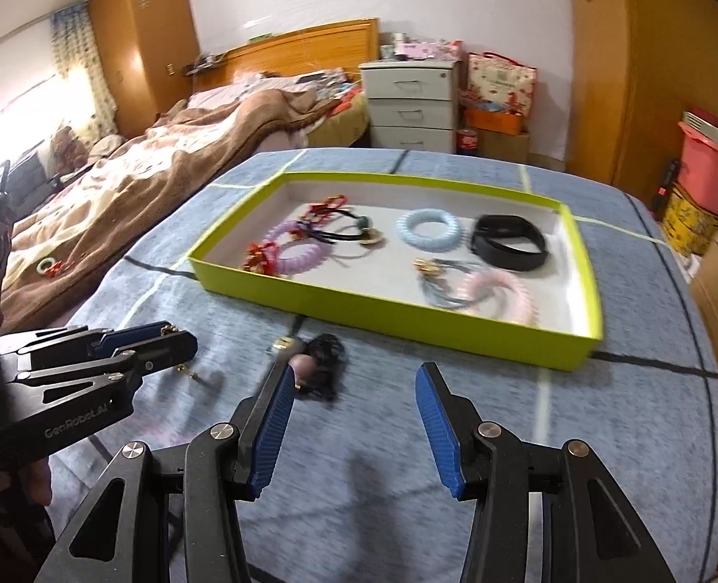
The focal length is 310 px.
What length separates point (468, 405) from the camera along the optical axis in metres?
0.090

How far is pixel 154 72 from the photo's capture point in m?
1.397

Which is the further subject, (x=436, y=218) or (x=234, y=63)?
(x=234, y=63)

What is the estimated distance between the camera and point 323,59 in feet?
4.611

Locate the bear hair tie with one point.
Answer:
(315, 361)

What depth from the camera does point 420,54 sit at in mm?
1165

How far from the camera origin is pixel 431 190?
0.862ft

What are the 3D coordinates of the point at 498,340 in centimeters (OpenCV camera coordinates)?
(7.3, 2.6, 15.1)

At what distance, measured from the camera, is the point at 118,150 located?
1.262 metres

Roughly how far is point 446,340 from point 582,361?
82 millimetres

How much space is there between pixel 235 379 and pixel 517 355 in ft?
0.536

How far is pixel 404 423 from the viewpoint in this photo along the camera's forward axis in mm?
144

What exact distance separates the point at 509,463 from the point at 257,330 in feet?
0.562

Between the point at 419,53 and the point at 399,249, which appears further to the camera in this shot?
the point at 419,53

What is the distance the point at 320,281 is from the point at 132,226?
51.5 cm

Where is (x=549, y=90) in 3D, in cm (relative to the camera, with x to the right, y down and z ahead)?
(100.0, -105.2, 115.0)

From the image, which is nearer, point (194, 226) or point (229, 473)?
point (229, 473)

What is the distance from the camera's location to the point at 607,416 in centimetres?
12.2
